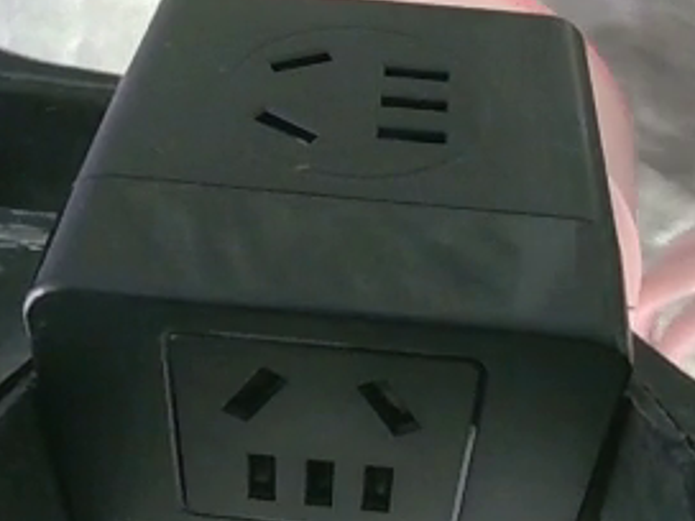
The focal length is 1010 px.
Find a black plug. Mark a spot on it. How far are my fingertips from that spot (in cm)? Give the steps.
Where the fingertips would meet: at (336, 308), depth ≈ 14.9 cm
Black plug: at (328, 302), depth ≈ 9.3 cm
Forward = object depth - fingertip depth = 9.3 - 14.9 = -5.6 cm
Right of the fingertips ≈ 0.1 cm
Down from the fingertips ≈ -0.8 cm
Distance = √(forward² + right² + down²) = √((-5.6)² + 0.1² + (-0.8)²) = 5.7 cm
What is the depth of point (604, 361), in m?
0.093
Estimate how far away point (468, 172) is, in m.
0.106
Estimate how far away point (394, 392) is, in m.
0.097
